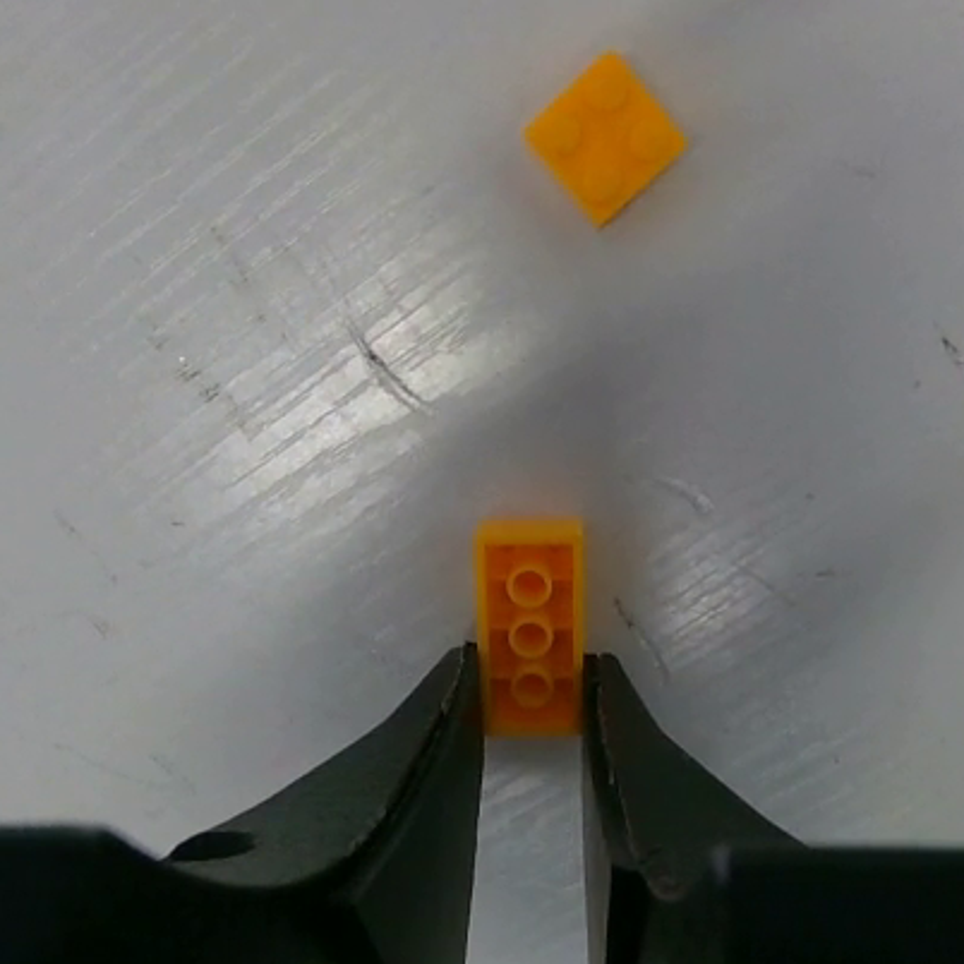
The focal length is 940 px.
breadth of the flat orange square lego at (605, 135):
1.7 cm
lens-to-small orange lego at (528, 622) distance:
14.0 cm
